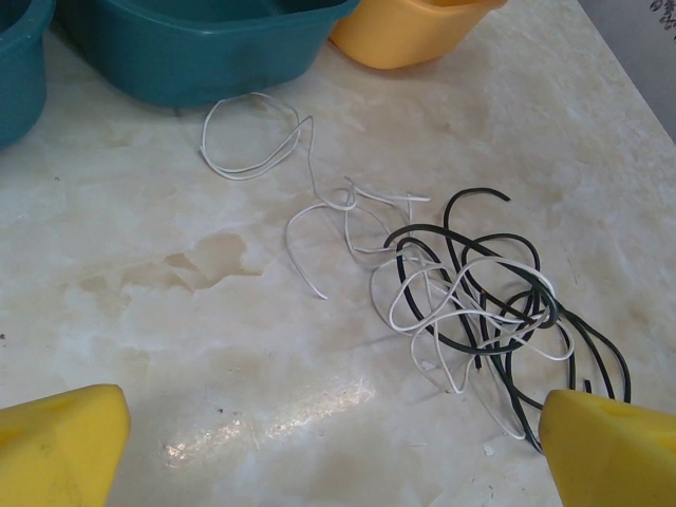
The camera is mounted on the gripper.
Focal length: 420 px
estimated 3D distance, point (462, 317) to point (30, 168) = 23.9 centimetres
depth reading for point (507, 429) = 23.2 centimetres
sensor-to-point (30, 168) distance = 18.6 centimetres
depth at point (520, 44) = 44.6 centimetres
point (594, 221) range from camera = 36.0 centimetres
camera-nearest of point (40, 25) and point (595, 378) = point (40, 25)
